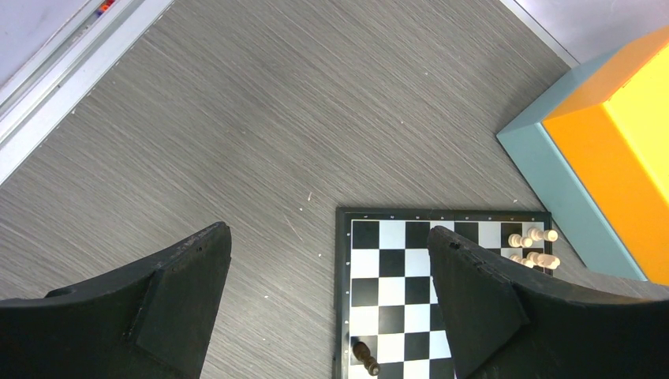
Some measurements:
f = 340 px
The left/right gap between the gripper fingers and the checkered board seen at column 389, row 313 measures 6.4 cm right.
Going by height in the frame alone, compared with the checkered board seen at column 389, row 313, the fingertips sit higher.
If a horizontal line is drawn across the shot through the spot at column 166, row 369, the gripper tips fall above it.
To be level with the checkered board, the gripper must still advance 5.8 cm.
